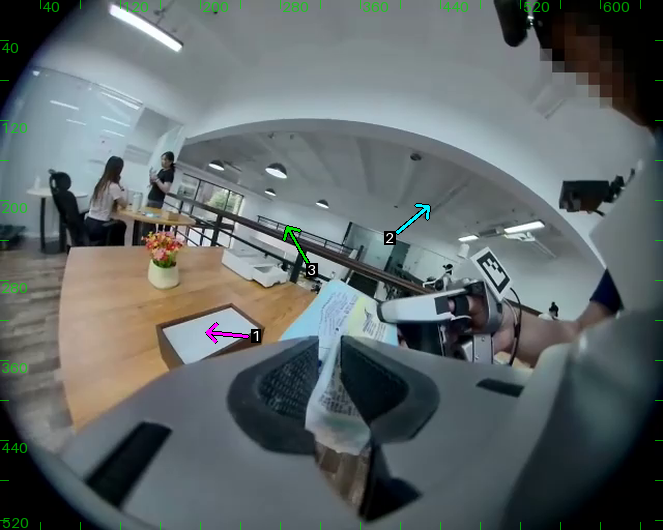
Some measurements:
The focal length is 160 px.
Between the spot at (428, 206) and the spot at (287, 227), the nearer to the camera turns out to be the spot at (428, 206).
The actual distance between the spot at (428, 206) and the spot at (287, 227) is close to 19 ft.
